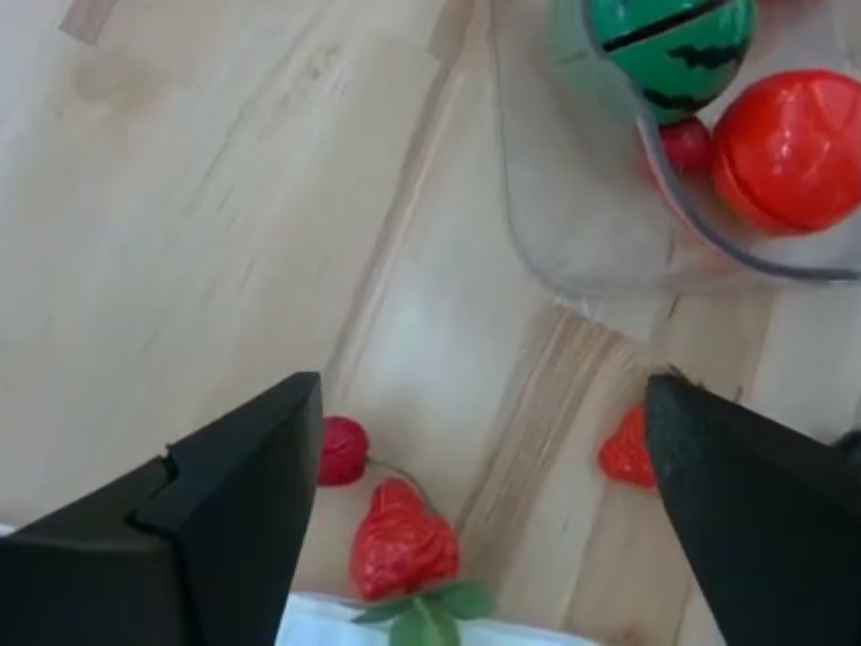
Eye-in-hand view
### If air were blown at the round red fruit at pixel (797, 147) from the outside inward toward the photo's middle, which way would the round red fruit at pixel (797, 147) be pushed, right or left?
left

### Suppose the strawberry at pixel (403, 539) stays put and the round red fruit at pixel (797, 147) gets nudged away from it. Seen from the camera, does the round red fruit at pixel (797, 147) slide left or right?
right

